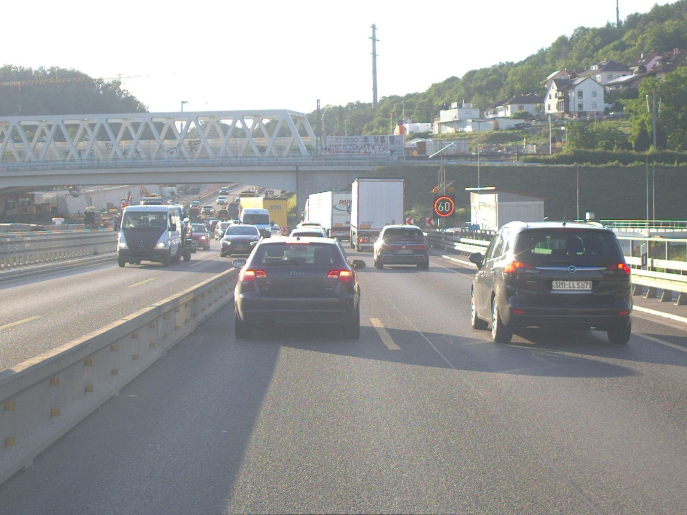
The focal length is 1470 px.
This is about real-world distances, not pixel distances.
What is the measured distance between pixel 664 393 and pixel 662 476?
15.6ft

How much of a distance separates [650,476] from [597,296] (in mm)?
9379

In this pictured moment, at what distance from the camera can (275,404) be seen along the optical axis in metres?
12.8

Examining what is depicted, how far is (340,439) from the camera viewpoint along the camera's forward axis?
10.6m

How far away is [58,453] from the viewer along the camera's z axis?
9.85 metres

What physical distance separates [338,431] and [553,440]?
1636 millimetres

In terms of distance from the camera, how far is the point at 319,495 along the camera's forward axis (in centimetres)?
840

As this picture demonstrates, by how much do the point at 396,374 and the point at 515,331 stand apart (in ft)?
13.3

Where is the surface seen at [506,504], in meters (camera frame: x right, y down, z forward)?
(0.91, 1.38, 8.29)

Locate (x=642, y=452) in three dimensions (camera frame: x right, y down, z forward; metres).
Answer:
(2.06, 1.33, 10.14)

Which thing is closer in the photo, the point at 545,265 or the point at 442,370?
the point at 442,370

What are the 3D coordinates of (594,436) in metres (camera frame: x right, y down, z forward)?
(1.86, 1.32, 10.95)

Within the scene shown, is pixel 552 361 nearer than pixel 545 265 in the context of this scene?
Yes

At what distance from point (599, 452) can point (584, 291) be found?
8457 mm

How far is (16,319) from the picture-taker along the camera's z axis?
77.8ft

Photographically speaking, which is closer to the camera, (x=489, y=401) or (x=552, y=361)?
(x=489, y=401)

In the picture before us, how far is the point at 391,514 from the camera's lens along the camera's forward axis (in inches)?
310

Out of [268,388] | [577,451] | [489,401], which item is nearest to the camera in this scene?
[577,451]

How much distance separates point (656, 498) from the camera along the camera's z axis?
8.40m

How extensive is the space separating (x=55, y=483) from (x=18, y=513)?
0.81 meters

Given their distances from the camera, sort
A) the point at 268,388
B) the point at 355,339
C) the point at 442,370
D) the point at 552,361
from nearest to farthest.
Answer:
the point at 268,388 < the point at 442,370 < the point at 552,361 < the point at 355,339

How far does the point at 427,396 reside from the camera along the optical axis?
1343 cm

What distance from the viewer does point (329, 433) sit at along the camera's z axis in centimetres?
1090
